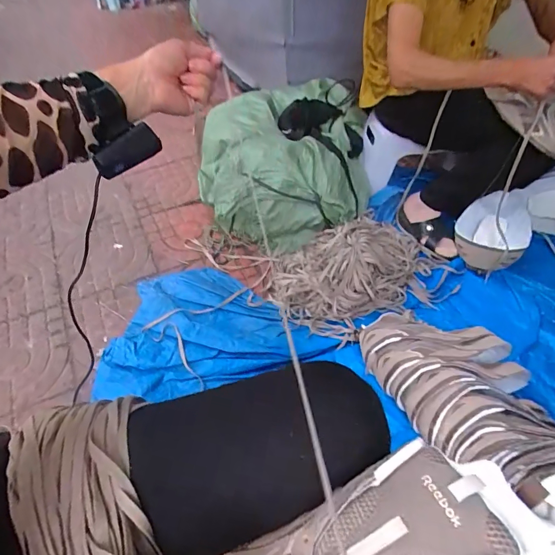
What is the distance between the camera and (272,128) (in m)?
1.13

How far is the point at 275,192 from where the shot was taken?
103.0cm

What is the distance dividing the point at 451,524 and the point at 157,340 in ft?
2.50

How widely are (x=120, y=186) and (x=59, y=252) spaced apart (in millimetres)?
317

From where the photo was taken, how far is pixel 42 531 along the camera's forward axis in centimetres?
26.1

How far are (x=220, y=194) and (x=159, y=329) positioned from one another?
393mm

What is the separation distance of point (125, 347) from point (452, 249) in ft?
2.81

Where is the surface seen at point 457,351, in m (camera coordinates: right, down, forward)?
(0.330, 0.136, 0.708)

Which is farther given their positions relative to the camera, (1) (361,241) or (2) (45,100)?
(1) (361,241)

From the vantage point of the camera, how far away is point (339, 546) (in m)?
0.25

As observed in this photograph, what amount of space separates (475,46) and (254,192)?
61.8 centimetres

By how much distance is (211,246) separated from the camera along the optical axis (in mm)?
1127

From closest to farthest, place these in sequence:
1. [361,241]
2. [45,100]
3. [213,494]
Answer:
[213,494] → [45,100] → [361,241]

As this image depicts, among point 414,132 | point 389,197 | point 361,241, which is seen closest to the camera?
point 361,241

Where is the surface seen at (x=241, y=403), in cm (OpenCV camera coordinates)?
(-3.3, 11.5, 35.1)

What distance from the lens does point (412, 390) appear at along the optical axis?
0.70 meters

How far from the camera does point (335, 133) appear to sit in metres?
1.19

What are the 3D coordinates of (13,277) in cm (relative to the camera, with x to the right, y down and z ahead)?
(-71.9, 0.1, 105.3)

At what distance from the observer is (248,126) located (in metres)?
1.15

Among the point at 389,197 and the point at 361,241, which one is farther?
the point at 389,197

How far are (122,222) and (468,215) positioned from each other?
39.94 inches

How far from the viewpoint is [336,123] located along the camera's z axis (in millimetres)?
1216

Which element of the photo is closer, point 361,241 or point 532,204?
point 361,241
